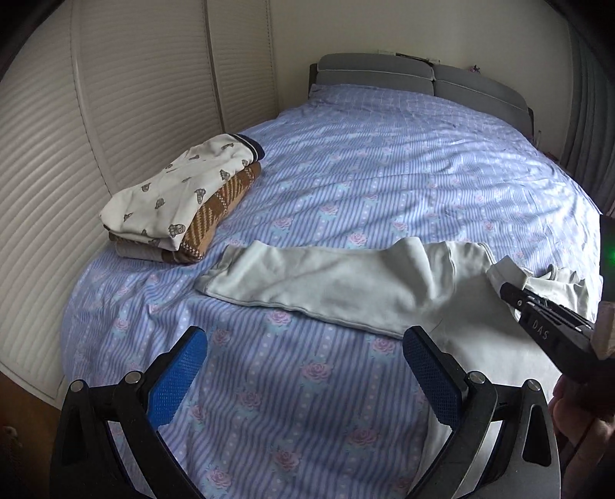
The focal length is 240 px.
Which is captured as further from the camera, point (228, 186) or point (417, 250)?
point (228, 186)

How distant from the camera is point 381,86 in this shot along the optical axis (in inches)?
50.38

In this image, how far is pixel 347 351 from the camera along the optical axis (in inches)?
7.87

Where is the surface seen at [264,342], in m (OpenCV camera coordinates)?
(-0.038, 0.077, 0.211)

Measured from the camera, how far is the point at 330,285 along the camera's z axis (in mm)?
250

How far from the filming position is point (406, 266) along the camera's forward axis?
0.802 feet

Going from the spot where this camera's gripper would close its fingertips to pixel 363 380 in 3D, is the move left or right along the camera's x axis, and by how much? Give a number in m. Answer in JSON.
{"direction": "right", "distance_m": 0.050}

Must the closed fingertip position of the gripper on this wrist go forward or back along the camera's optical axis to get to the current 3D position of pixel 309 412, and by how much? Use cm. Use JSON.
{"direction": "forward", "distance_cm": 3.5}

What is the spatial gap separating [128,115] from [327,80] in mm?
1393

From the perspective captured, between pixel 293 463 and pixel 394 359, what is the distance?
0.417ft

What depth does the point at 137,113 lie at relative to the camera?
731mm

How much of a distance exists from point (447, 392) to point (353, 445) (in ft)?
0.423

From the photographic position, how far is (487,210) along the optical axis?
1.048 feet

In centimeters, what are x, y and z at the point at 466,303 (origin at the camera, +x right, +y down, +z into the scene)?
(17.6, 4.7, 21.0)

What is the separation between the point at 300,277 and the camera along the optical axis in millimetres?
260

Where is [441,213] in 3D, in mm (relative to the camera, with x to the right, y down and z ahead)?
(216, -76, 325)

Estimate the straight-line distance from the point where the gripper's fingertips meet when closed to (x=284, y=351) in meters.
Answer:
0.089

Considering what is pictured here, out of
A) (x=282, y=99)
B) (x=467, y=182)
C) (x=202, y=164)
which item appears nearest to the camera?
(x=202, y=164)

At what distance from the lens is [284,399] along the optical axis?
0.578 ft

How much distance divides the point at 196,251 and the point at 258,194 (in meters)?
0.163

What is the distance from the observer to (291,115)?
88.8 centimetres

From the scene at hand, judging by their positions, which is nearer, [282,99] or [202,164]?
[202,164]

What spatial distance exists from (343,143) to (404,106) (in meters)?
0.857

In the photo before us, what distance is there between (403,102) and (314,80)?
0.836 meters

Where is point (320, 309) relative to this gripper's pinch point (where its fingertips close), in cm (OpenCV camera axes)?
(1.6, 1.4, 10.1)

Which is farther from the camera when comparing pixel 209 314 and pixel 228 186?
pixel 228 186

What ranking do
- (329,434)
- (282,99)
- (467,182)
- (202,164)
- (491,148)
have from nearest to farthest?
(329,434), (202,164), (467,182), (491,148), (282,99)
